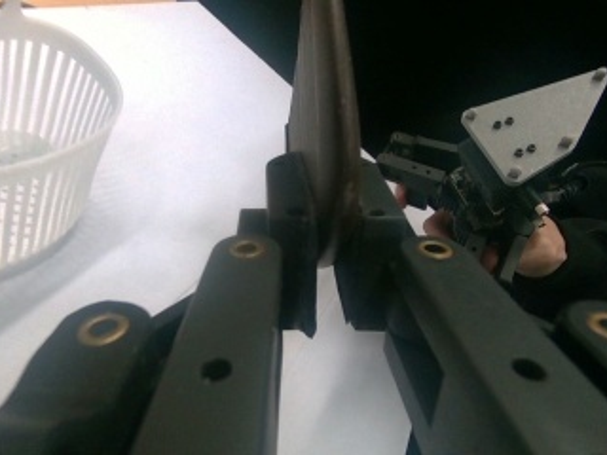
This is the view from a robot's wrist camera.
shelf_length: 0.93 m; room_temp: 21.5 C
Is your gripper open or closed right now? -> It is closed around a thin, dark brownish object.
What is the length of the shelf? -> 0.93 m
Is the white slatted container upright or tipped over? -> It is standing upright.
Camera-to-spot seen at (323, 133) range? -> 0.087 m.
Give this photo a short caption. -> Gripper holding a thin object near a white basket
